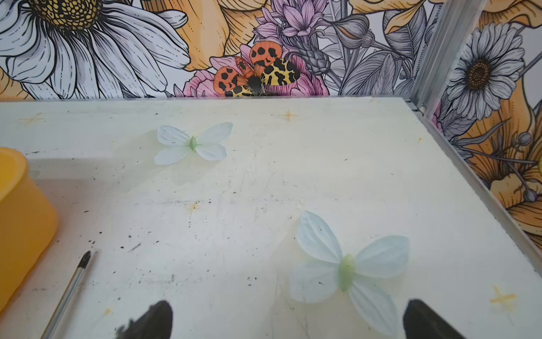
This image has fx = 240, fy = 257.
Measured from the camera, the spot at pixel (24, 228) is 0.19 meters away.
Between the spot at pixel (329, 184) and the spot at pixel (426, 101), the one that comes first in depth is the spot at pixel (329, 184).
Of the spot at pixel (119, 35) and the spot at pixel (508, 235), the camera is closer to the spot at pixel (508, 235).
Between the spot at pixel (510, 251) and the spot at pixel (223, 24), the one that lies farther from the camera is the spot at pixel (223, 24).
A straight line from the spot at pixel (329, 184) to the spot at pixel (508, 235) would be 0.17 meters long.
